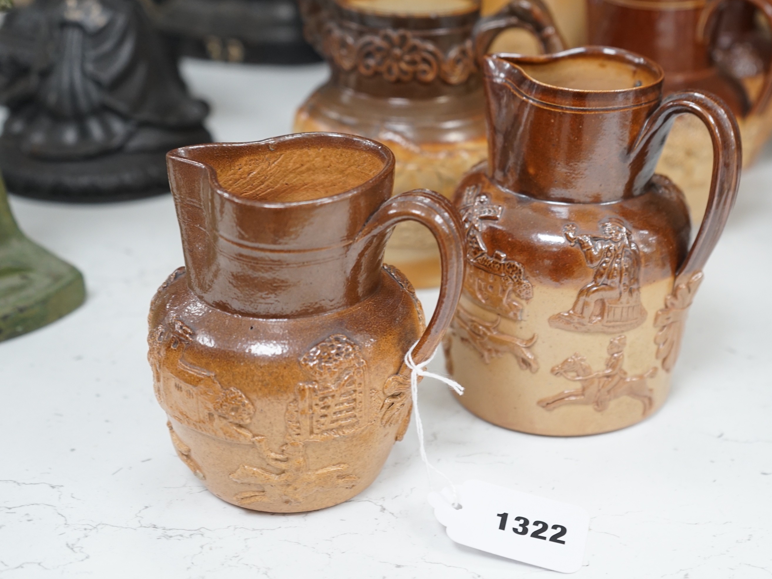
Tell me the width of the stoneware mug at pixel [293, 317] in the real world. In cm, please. 9.7cm
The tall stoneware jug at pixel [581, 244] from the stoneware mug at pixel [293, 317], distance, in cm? 10.7cm
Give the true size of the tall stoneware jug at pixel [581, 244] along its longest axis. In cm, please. 14.1cm
